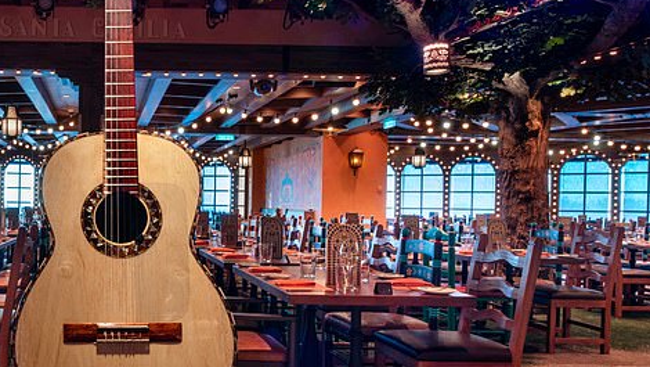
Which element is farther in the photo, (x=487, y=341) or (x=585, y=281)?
(x=585, y=281)

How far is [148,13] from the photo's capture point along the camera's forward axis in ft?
30.5

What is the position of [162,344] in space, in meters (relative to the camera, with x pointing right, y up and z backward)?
(-0.38, -0.37, -2.01)

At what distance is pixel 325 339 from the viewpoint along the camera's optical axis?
5200mm

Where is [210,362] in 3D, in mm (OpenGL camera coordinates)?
(-267, -419, -2015)

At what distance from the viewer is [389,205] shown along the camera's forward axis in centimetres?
2436

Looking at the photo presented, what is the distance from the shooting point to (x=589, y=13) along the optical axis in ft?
23.1

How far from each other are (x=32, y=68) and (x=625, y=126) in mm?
11726

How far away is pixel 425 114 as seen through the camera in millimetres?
8801

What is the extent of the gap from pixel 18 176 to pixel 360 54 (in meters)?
23.5

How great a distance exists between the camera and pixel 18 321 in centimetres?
199

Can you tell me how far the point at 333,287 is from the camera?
3.84 meters

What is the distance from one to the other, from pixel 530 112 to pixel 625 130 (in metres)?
10.1

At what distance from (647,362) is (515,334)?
127 inches

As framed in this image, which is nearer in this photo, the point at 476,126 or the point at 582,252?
the point at 582,252

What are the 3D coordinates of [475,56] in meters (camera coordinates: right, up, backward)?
(1.37, 1.16, -7.65)

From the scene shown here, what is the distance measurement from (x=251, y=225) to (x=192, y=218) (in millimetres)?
8575

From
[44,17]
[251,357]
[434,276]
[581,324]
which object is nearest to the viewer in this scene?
[251,357]

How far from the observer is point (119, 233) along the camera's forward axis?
2016 millimetres

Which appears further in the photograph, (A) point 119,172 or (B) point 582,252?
(B) point 582,252

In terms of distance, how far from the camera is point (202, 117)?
1742cm

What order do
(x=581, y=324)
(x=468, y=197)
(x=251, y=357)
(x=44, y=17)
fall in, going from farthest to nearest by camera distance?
(x=468, y=197) > (x=44, y=17) > (x=581, y=324) > (x=251, y=357)

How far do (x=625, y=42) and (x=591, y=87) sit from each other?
0.80 metres
